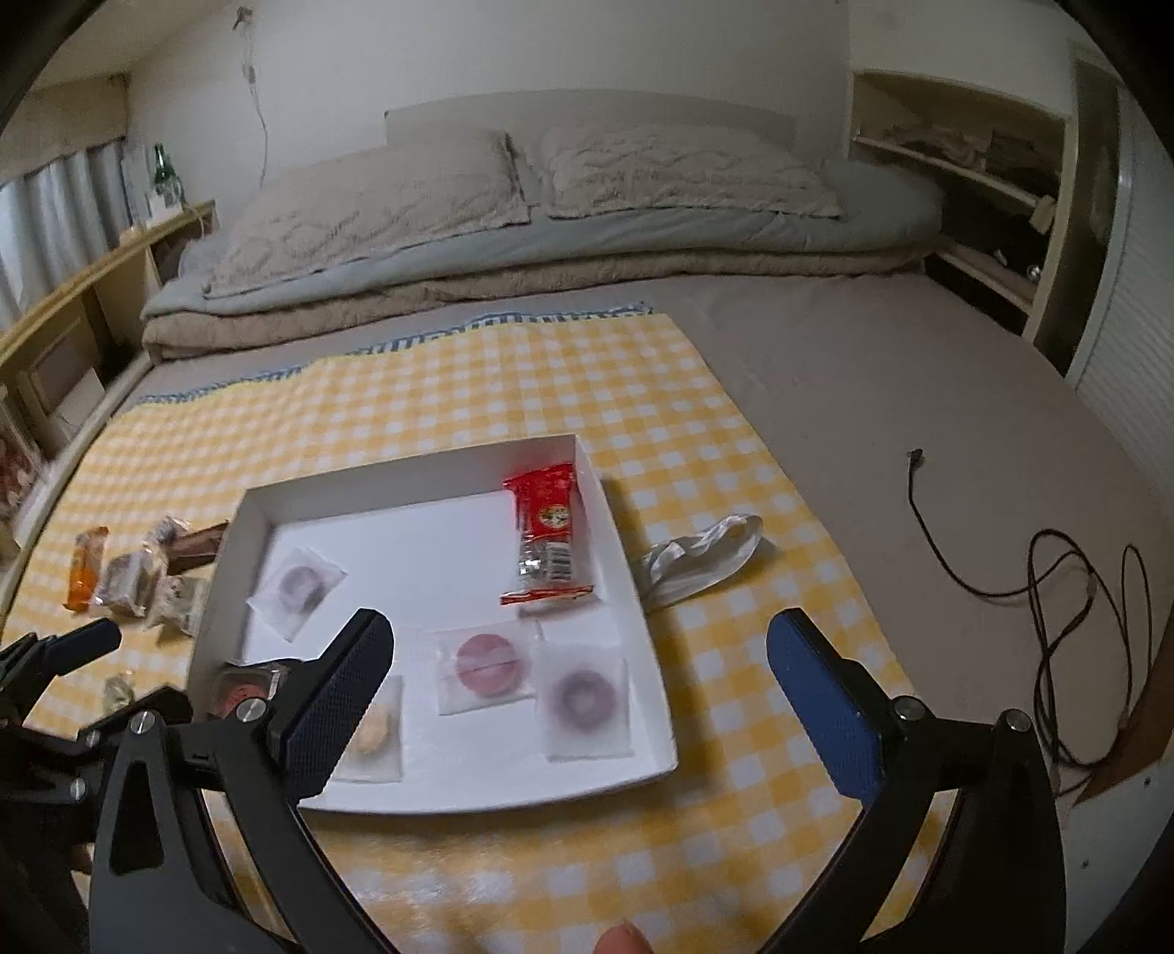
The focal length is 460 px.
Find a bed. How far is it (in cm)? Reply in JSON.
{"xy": [880, 382], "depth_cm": 51.9}
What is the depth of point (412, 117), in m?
0.799
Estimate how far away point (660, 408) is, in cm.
46.1
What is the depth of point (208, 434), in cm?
47.3
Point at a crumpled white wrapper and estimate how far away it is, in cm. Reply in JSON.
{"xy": [696, 558], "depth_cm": 31.2}
